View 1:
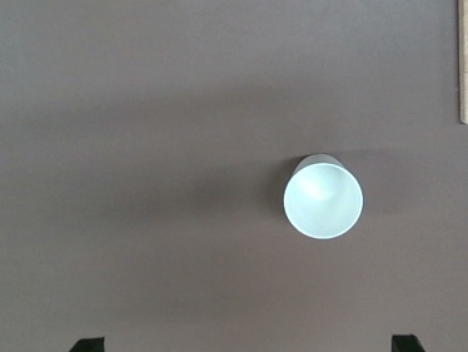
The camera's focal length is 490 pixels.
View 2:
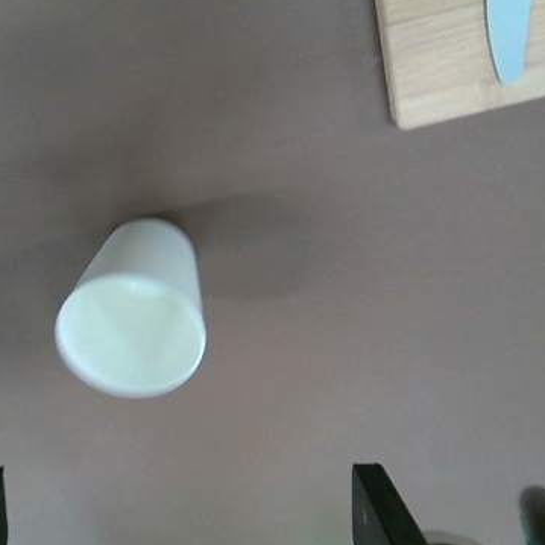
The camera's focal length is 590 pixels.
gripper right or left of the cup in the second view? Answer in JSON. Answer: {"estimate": "right"}
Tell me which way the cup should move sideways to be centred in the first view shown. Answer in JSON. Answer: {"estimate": "left"}
